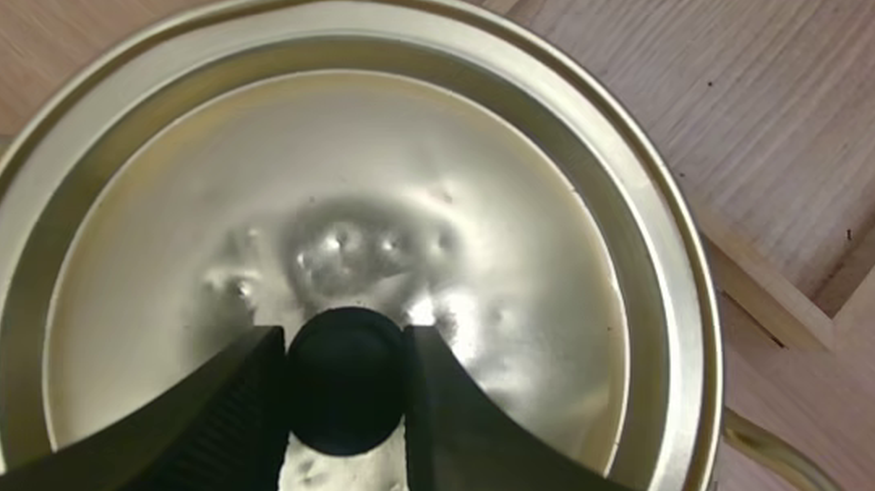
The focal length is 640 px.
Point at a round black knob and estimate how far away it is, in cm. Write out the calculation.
Position in the image: (345, 379)
Opposite edges: (347, 307), (347, 456)
Apparent span = 456 - 307 = 149 px
True span ≈ 2.9 cm
Distance = focal length × true span / apparent span = 640 × 2.9 / 149 = 12.5 cm
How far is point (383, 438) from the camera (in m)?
0.122
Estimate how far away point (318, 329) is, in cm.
12.5
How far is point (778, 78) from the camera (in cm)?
22.7
